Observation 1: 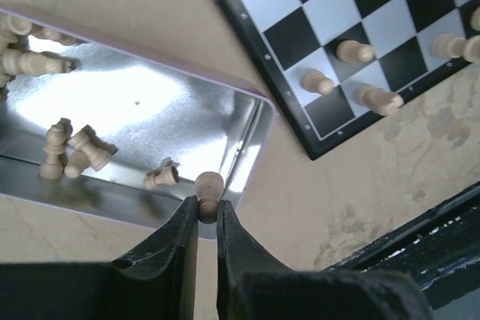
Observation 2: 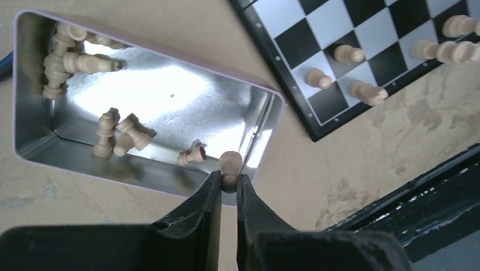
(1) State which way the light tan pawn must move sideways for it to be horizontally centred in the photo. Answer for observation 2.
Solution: Left.
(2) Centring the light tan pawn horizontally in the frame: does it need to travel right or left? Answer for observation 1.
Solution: Left.
